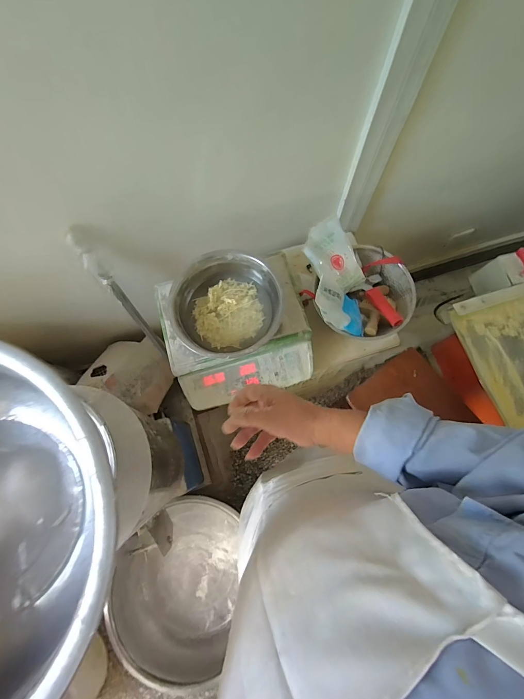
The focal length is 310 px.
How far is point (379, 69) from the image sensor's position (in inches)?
19.74

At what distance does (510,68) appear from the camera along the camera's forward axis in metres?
1.06

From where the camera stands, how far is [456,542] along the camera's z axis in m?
0.21

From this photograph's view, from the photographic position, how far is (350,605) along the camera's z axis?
0.21 meters

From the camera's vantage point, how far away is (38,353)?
106.9 centimetres

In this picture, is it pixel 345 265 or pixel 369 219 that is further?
pixel 369 219

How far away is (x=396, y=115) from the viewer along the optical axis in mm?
574

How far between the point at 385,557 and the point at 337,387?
1.16m

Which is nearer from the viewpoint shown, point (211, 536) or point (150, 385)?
point (150, 385)

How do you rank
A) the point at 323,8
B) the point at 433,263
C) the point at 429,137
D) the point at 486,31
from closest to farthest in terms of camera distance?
the point at 323,8
the point at 486,31
the point at 429,137
the point at 433,263

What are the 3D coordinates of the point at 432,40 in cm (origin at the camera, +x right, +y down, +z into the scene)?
(26.4, -47.7, 47.4)

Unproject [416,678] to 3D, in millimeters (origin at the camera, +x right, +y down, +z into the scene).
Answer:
(78, 166, 155)

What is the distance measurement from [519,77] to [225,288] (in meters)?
1.31

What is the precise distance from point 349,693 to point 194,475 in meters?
1.04

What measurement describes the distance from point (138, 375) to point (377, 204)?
1.40m

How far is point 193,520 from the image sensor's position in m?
1.24

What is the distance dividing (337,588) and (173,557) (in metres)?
1.23

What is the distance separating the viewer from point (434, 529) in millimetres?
233

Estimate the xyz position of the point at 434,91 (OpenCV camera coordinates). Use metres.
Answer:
(0.678, -1.017, 1.210)

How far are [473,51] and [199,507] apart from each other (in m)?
1.93

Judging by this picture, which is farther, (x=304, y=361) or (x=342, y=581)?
(x=304, y=361)

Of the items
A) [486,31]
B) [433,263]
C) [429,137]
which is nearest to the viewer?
[486,31]

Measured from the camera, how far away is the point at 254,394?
41.2 cm
